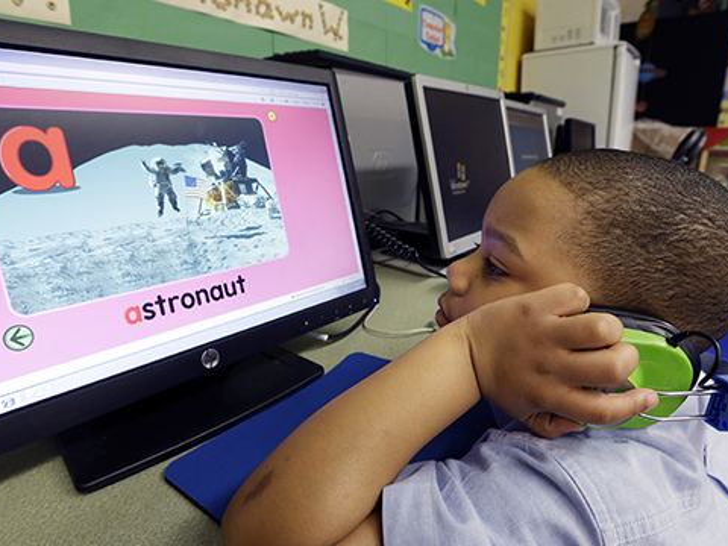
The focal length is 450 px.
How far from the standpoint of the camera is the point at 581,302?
0.33 m

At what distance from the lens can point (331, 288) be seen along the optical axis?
1.97 feet

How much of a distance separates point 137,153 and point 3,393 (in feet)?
0.75

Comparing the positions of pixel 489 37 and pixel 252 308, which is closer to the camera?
pixel 252 308

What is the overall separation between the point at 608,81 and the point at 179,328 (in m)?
2.73

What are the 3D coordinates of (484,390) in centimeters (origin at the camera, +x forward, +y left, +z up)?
(37, -10, -10)

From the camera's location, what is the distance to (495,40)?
238 centimetres

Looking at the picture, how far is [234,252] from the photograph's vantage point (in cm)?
50

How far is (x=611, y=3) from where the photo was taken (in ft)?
8.51

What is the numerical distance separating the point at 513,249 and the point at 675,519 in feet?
0.80

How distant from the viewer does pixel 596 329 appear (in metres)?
0.31

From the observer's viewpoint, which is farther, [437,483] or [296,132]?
[296,132]

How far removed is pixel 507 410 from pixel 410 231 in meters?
0.76

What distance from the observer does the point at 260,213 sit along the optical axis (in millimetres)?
529

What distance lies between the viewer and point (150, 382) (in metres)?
0.43

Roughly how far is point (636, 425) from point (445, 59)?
1942mm

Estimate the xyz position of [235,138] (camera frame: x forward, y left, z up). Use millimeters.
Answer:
(512, 143, 151)

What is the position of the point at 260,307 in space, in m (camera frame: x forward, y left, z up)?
(0.52, 0.12, -0.04)

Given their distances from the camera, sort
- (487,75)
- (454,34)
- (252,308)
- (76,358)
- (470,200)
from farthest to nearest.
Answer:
(487,75)
(454,34)
(470,200)
(252,308)
(76,358)

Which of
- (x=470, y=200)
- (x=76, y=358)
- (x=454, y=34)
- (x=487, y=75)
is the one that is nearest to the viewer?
(x=76, y=358)

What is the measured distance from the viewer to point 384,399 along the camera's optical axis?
0.35 metres

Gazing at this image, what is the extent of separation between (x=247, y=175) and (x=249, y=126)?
57mm

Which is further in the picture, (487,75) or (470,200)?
(487,75)
